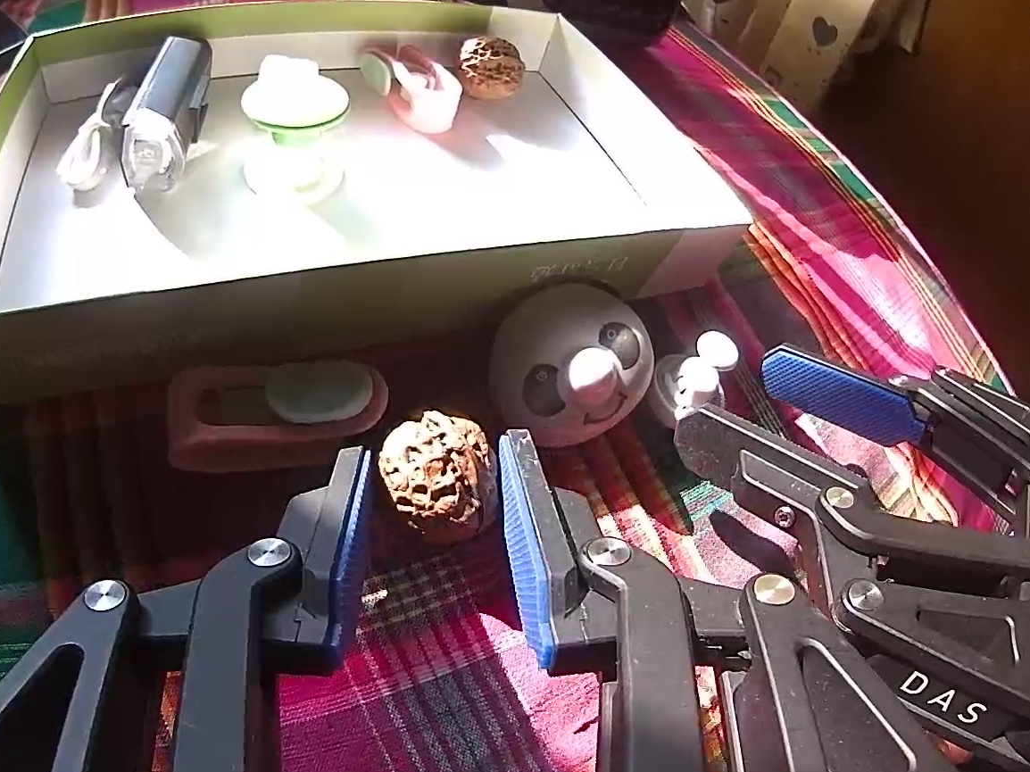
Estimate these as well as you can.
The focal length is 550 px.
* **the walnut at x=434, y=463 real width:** 0.9 inches
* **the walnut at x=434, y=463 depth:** 4.3 inches
